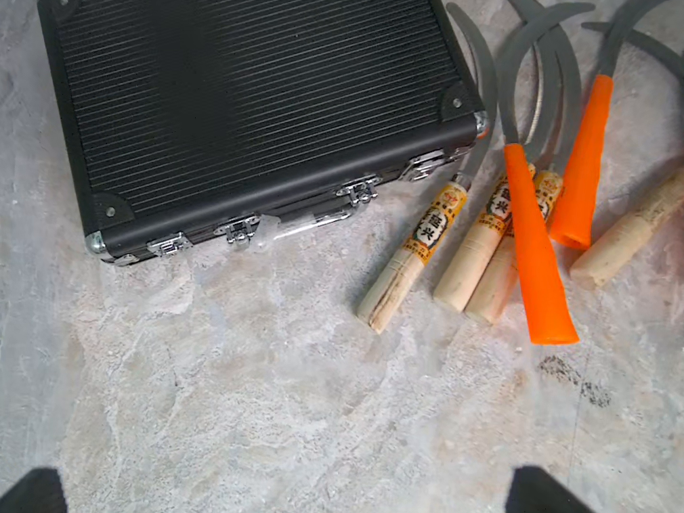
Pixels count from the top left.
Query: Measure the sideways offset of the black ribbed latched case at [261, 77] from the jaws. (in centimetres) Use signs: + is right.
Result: -1.5
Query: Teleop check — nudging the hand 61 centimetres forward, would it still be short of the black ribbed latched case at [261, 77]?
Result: No
